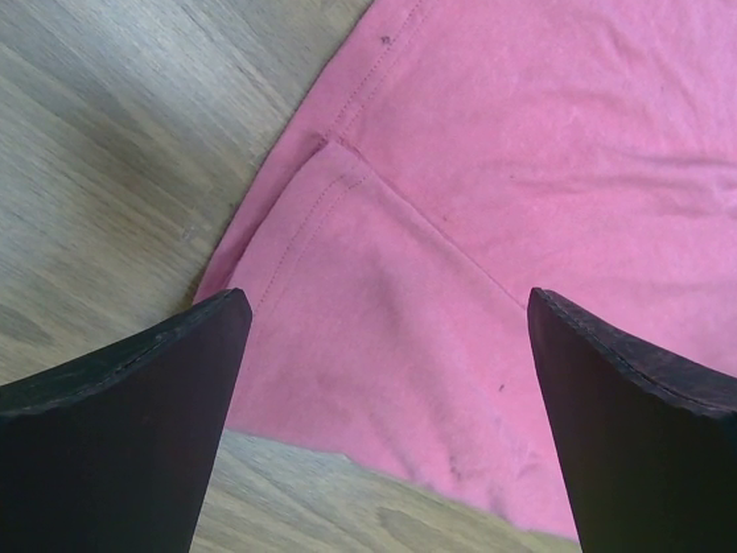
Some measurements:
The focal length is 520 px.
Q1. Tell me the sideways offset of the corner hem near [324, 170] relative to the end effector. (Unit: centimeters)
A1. Left: 2.7 centimeters.

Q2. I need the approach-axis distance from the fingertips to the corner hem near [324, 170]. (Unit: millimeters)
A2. 70 millimeters.

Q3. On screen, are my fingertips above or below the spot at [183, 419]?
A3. Above.

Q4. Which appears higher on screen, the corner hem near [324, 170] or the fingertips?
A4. The corner hem near [324, 170].

